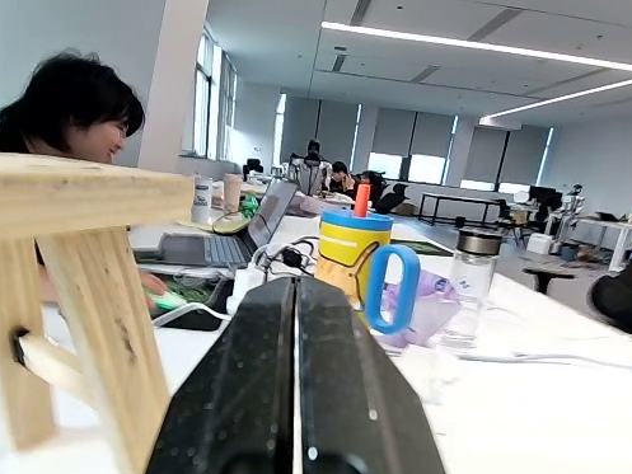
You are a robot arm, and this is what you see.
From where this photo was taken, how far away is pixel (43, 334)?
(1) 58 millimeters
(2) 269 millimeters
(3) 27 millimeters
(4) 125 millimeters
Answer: 2
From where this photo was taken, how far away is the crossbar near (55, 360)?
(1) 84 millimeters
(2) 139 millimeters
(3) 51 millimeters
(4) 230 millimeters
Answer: 4
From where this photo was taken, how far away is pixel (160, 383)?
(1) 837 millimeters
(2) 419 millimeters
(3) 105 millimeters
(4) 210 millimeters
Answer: 4
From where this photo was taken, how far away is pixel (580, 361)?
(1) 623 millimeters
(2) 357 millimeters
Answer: 1
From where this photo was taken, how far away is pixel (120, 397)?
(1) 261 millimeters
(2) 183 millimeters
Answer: 2
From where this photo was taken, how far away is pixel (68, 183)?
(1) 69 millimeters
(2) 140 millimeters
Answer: 2
